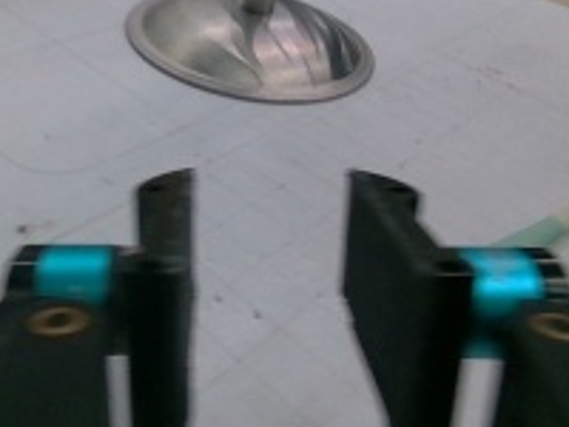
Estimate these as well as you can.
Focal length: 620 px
Please verify whether the lens is less than 4 centimetres from the point at (553, 288).
a) Yes
b) No
Answer: b)
How far away does the point at (314, 331) sit from the point where this was shot?
a) 60 centimetres
b) 102 centimetres
c) 36 centimetres
d) 21 centimetres
Answer: d)
From the camera's point of view, is the point at (320, 388) more than 37 centimetres away?
a) No
b) Yes
Answer: a)
